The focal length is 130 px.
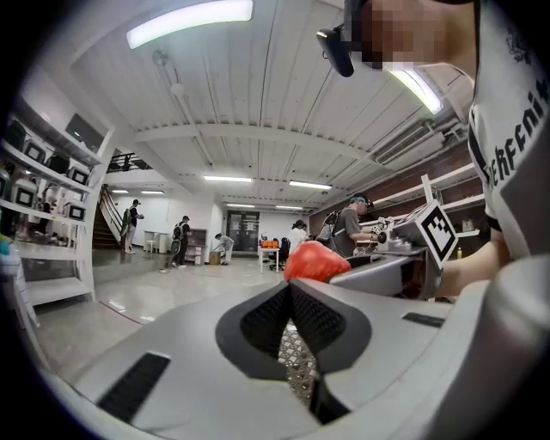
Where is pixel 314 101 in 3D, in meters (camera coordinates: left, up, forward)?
(-0.478, 1.629, 1.395)

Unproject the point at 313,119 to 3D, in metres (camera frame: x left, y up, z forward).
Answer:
(-0.533, 1.575, 1.719)

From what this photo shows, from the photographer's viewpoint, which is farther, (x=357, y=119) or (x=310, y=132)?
(x=310, y=132)

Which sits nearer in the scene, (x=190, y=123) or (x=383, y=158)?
(x=190, y=123)

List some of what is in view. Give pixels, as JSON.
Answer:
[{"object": "apple", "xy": [314, 261]}]

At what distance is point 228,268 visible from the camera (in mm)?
3695

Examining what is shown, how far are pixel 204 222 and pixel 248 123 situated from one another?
3.657 meters

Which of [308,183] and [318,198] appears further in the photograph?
[318,198]

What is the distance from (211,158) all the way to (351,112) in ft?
9.444

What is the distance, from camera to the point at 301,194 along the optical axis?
470.1 centimetres

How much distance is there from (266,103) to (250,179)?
1780 millimetres

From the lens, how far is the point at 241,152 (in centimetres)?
262.0

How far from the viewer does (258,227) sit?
191.77 inches

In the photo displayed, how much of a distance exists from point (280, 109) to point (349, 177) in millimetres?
2746

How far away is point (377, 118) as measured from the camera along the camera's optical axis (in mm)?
1435

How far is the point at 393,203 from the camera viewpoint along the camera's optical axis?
2.310 metres

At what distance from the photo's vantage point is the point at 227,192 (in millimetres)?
4629

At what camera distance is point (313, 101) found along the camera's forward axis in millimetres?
1395
